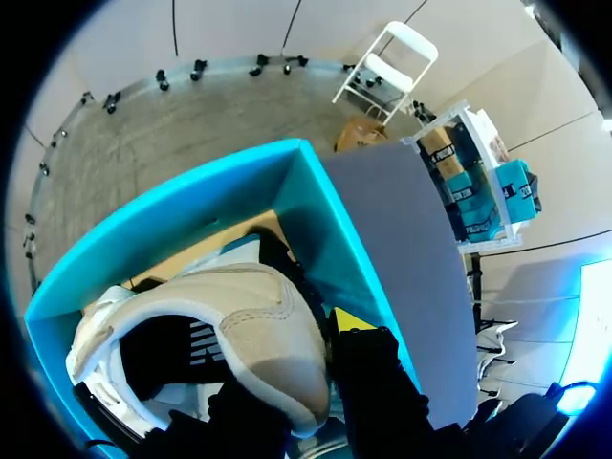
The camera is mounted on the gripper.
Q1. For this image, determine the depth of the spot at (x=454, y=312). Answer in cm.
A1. 33.2 centimetres

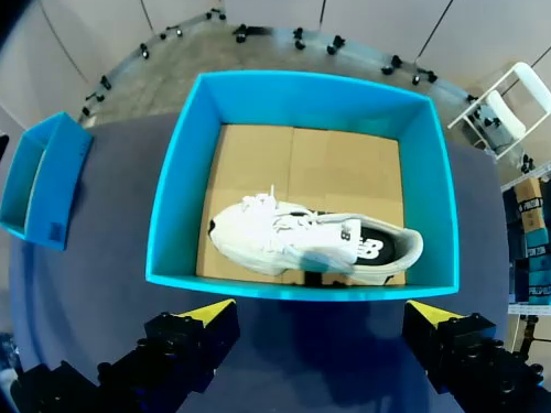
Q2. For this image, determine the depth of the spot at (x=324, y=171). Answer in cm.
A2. 40.1 centimetres

